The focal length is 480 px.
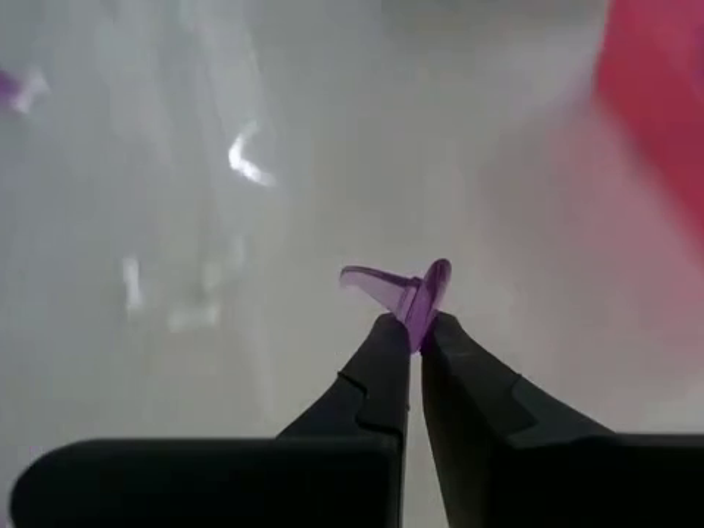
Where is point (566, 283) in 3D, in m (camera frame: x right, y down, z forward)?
(0.104, 0.010, 0.225)

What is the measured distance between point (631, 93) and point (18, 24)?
37.0 cm

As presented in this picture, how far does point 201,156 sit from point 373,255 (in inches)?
4.40

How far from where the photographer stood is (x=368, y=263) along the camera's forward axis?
0.237m

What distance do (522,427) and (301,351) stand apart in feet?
0.559

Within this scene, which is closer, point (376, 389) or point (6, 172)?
point (376, 389)

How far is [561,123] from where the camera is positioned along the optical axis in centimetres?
25.7

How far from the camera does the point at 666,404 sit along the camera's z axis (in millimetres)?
202

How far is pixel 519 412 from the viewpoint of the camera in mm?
64

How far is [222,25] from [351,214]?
15.7cm

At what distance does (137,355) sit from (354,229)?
4.69 inches

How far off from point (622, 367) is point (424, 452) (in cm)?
9.8

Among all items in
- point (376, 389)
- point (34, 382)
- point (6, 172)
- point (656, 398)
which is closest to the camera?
point (376, 389)

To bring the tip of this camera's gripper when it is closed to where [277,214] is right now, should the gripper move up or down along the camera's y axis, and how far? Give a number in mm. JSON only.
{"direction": "up", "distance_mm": 44}

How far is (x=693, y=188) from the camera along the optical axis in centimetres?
21.3

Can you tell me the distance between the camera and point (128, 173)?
0.874 ft

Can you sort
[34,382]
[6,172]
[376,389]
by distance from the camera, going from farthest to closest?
[6,172]
[34,382]
[376,389]

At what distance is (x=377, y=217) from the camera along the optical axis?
245 millimetres

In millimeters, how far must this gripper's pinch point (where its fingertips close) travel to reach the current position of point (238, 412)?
135

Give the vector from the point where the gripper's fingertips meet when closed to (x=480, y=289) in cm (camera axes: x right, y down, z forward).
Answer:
(4.5, -0.6, 11.9)

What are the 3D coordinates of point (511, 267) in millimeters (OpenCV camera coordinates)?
(78, 2, 230)

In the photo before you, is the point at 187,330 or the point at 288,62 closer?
the point at 187,330

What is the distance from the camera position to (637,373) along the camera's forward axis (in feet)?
0.681

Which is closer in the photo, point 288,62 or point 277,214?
point 277,214

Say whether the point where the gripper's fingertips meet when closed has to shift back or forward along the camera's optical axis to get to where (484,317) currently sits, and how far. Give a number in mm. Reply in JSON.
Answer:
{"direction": "forward", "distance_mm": 114}

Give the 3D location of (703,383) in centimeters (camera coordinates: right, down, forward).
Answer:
(15.7, 5.4, 20.3)

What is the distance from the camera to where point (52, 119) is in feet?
0.931
